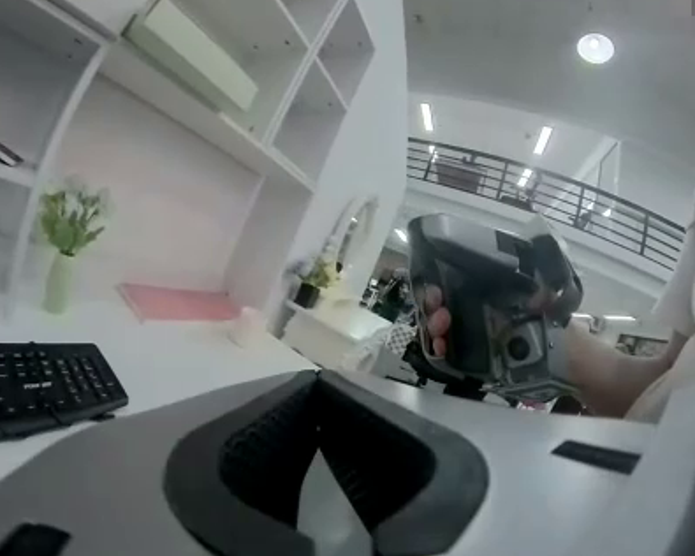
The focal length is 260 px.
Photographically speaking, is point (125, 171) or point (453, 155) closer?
point (125, 171)

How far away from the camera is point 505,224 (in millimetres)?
4262

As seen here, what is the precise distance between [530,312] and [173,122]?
819 millimetres

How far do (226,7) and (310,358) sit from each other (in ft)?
4.798

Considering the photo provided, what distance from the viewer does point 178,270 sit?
757 mm

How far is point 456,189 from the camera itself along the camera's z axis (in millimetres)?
4506

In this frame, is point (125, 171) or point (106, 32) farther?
point (125, 171)

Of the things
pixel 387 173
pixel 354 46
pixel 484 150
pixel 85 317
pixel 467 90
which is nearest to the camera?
pixel 85 317

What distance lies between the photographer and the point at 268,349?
743 millimetres

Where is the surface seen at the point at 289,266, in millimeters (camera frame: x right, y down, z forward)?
(-290, -55, 1310)

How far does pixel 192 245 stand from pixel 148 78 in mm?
539

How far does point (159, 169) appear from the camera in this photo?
1.869 ft

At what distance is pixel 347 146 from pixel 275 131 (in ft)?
2.727

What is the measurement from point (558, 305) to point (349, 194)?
1501 mm

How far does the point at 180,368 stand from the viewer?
45.6cm

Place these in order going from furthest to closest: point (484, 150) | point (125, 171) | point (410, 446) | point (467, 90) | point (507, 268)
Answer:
point (484, 150) → point (467, 90) → point (125, 171) → point (507, 268) → point (410, 446)

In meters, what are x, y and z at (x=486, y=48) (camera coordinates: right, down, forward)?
(2.570, -3.880, 3.433)

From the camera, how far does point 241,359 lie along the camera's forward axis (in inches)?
24.15

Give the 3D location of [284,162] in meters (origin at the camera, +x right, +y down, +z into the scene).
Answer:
(-0.171, -0.315, 0.670)

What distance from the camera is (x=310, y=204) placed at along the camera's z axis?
0.870 meters

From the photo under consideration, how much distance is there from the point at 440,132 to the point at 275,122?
5142 millimetres

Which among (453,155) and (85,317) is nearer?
(85,317)

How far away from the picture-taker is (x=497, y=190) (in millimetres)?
4325
